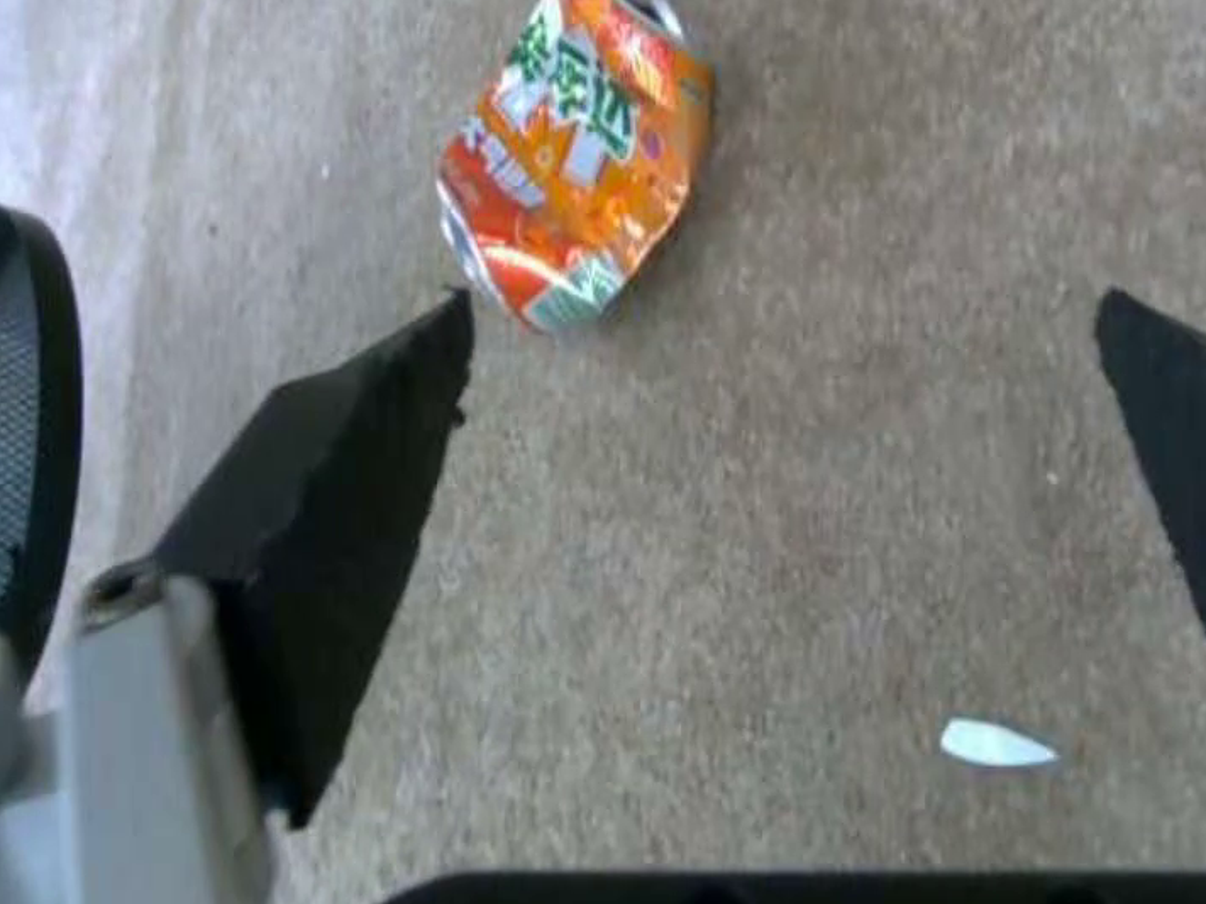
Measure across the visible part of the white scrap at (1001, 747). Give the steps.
True span ≈ 3.0 cm
Edges: (940, 735), (1056, 758)
Span in the image = √((1056 - 940)² + (758 - 735)²) = 118 px
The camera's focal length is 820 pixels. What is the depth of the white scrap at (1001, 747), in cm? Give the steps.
Depth = focal length × true span / span in the image = 820 × 3.0 / 118 = 20.8 cm
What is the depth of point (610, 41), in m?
0.279
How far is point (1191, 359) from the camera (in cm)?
10.4
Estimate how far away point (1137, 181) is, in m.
0.227
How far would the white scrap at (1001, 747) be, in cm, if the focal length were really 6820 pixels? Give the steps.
Depth = focal length × true span / span in the image = 6820 × 3.0 / 118 = 173.4 cm
